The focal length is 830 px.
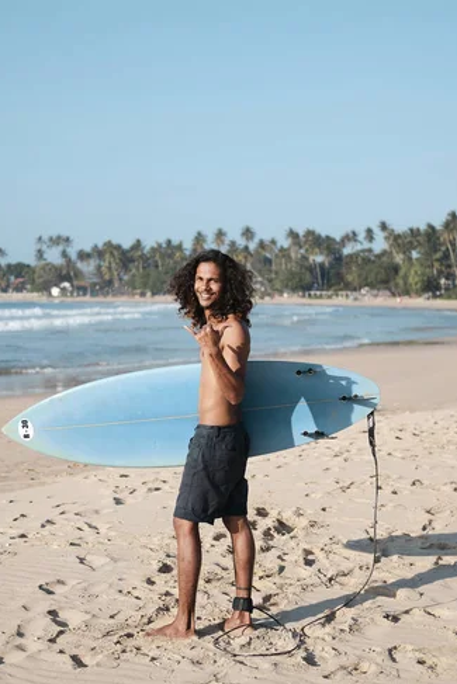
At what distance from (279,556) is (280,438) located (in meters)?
0.86

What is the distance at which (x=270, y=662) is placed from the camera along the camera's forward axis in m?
3.24

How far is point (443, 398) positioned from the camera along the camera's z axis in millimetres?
12550

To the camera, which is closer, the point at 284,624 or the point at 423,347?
the point at 284,624

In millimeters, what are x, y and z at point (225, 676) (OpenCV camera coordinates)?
(-11, 1238, 3087)

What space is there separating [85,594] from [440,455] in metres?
4.18

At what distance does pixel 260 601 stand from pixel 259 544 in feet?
2.95

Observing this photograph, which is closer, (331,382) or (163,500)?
(331,382)

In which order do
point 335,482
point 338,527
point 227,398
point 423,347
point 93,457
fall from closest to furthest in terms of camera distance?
point 227,398, point 93,457, point 338,527, point 335,482, point 423,347

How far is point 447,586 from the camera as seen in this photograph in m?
4.08

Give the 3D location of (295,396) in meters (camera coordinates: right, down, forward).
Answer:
(0.34, 0.28, 4.25)

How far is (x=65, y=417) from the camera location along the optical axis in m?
4.47

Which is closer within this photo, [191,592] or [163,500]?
[191,592]

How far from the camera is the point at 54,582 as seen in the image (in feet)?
13.6

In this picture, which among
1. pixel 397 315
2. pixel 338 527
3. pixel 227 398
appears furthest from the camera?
pixel 397 315

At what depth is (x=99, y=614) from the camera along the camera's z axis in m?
3.72

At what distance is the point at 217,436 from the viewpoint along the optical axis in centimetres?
337

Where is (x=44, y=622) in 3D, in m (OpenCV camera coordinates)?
(-0.80, 1.22, 3.61)

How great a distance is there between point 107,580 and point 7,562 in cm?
64

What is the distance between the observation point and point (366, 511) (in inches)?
219

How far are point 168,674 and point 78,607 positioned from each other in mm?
850

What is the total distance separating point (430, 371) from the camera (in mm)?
16524

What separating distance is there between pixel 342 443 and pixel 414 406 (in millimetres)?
3901
